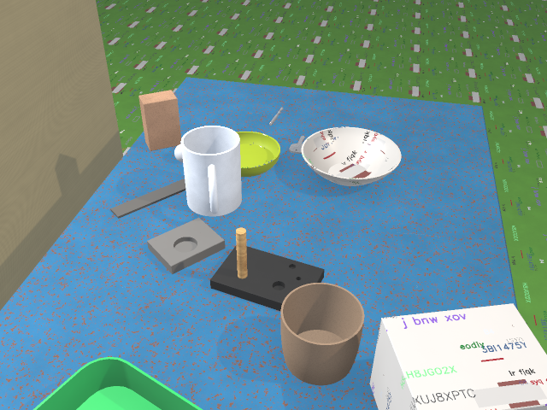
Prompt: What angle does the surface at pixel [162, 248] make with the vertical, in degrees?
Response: 89

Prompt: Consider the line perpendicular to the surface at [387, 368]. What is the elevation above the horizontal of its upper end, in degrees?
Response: 0

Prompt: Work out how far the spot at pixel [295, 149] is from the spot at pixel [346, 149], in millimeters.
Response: 79

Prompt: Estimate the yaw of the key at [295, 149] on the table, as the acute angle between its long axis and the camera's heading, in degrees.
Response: 16

